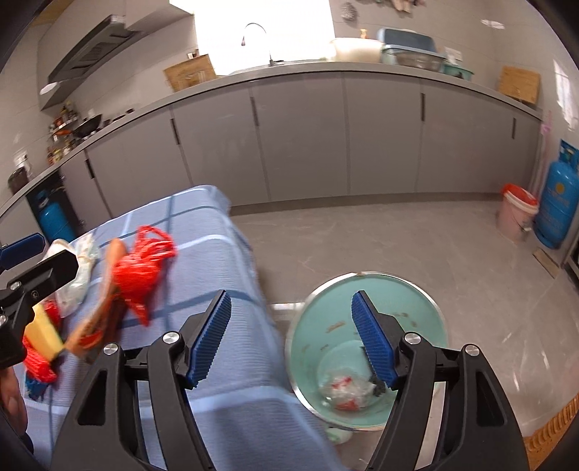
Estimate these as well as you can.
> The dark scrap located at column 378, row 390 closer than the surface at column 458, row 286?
yes
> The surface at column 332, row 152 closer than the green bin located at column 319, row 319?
no
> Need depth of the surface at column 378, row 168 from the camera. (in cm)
Estimated at 107.8 centimeters.
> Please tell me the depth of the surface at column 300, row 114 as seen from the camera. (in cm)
Approximately 93.3 centimeters.
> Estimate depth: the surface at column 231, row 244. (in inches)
It's about 11.7 inches away.
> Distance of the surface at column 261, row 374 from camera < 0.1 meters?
no
